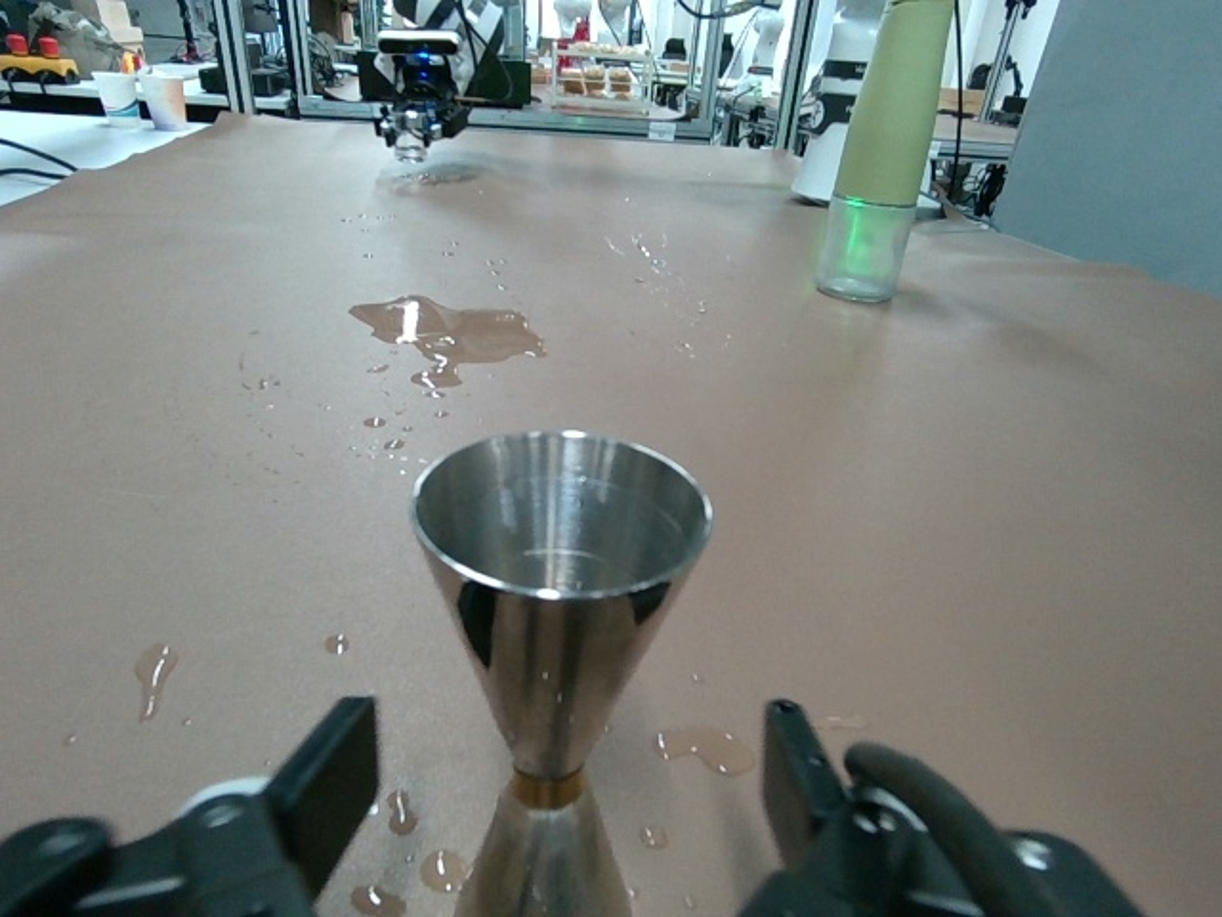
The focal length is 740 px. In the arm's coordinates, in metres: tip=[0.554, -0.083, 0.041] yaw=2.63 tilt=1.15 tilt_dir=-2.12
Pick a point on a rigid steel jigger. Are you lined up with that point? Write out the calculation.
Rigid steel jigger: pixel (558, 631)
Spot straight below the gripper: (570, 746)
Offset right in the image ≈ -0.001 m
Offset up in the image ≈ -0.033 m (measured in the arm's xy plane; from this camera angle, the point appears above the landing spot)
Image right, in the arm's axes = (cos(yaw), sin(yaw)) = (cos(2.63), sin(2.63)) = (-0.872, 0.490)
Image up, in the arm's axes = (-sin(yaw), cos(yaw)) = (-0.490, -0.872)
Move = offset right × image right + offset up × image up = -0.001 × (-0.872, 0.490) + (-0.033) × (-0.490, -0.872) = (0.017, 0.028) m
Goal = tip + move = (0.554, -0.083) + (0.017, 0.028) = (0.571, -0.055) m
Length of the move = √(0.017² + 0.028²) = 0.033 m
Lined up (within 0.02 m)? 0.033 ≥ 0.02, so no
